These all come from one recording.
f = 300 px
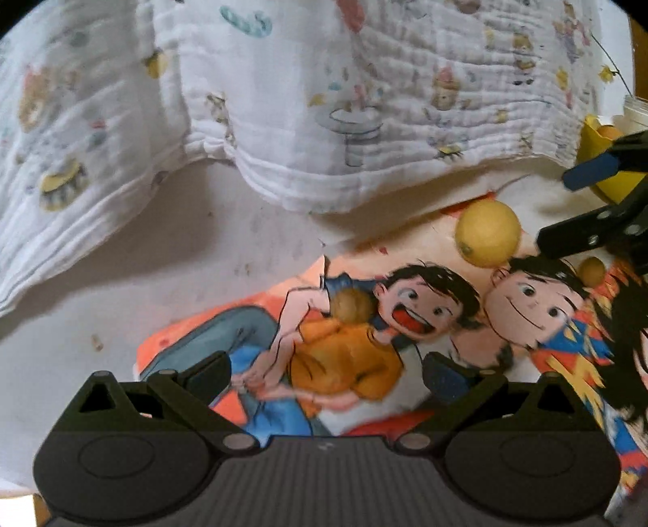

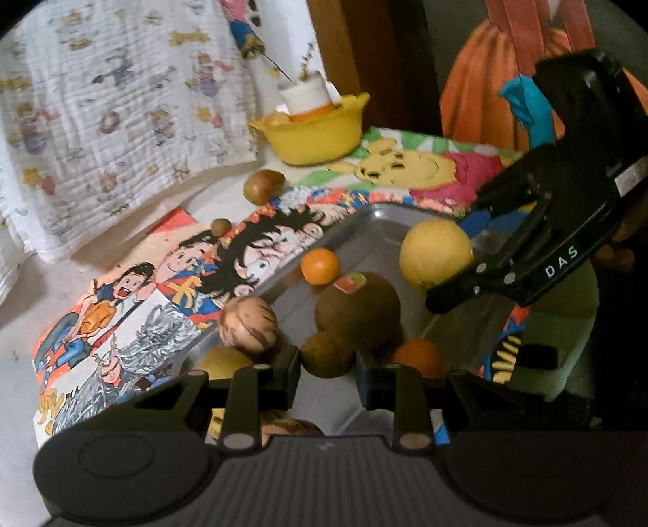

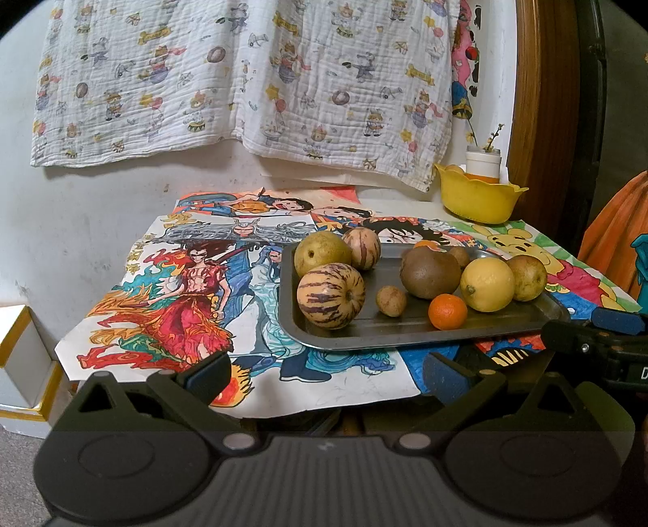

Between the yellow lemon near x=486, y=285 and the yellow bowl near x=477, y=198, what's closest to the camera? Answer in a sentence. Out of the yellow lemon near x=486, y=285 and the yellow bowl near x=477, y=198, closest to the camera is the yellow lemon.
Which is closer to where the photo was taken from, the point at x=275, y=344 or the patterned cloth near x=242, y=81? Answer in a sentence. Checking the point at x=275, y=344 against the patterned cloth near x=242, y=81, the one with less depth is the point at x=275, y=344.
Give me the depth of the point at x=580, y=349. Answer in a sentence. The point at x=580, y=349 has a depth from the camera of 12.2 cm.
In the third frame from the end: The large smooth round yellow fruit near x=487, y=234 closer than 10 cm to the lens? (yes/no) no
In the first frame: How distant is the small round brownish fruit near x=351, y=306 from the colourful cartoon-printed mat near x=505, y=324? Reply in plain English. Straight-line distance, the colourful cartoon-printed mat near x=505, y=324 to the small round brownish fruit near x=351, y=306: 11.3 cm.
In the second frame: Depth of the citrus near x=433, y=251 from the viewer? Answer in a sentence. Judging by eye, the citrus near x=433, y=251 is 18.8 cm from the camera.
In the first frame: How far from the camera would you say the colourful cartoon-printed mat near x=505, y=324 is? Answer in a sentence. Measured from the camera, the colourful cartoon-printed mat near x=505, y=324 is 18.6 cm away.
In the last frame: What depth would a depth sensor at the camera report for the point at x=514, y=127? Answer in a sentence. Measured from the camera, the point at x=514, y=127 is 57.0 cm away.
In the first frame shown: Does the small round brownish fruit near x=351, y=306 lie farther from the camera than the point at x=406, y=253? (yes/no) no
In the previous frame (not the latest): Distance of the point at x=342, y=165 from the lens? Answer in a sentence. The camera sees the point at x=342, y=165 at a depth of 49.7 cm.
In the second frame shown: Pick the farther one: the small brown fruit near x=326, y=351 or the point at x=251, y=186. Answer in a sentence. Of the small brown fruit near x=326, y=351 and the point at x=251, y=186, the one with the larger depth is the point at x=251, y=186.
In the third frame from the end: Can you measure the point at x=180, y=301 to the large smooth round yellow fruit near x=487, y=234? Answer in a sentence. In the real scene, the point at x=180, y=301 and the large smooth round yellow fruit near x=487, y=234 are separated by 24.1 cm, point to point.
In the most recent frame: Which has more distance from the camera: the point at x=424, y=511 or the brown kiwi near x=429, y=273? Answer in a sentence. Looking at the brown kiwi near x=429, y=273 and the point at x=424, y=511, the one further back is the brown kiwi near x=429, y=273.
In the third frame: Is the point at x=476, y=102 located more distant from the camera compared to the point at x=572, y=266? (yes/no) yes
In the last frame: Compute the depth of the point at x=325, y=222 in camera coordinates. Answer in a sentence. The estimated depth of the point at x=325, y=222 from the camera is 47.6 cm.
